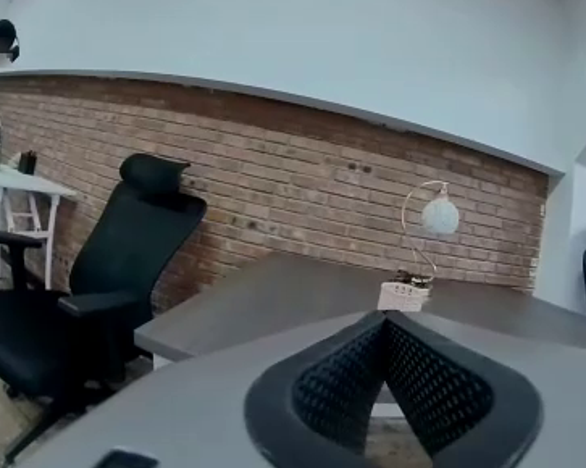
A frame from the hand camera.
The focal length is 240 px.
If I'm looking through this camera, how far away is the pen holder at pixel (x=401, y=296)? Close to 420 millimeters.
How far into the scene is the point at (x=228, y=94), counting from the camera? 1146 millimeters, roughly.
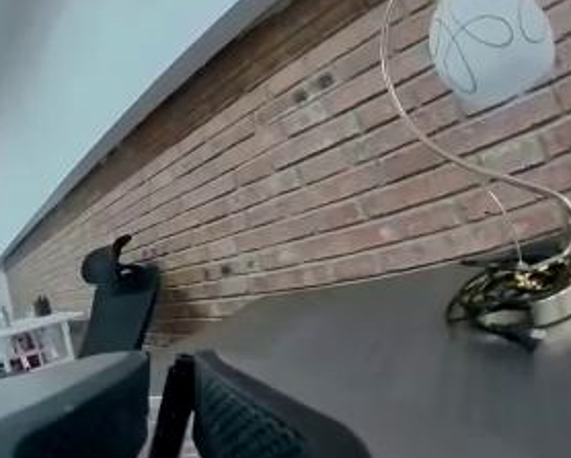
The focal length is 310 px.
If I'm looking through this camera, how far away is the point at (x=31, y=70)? Close to 1309 millimeters.
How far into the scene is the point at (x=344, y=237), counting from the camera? 736 millimeters, roughly.
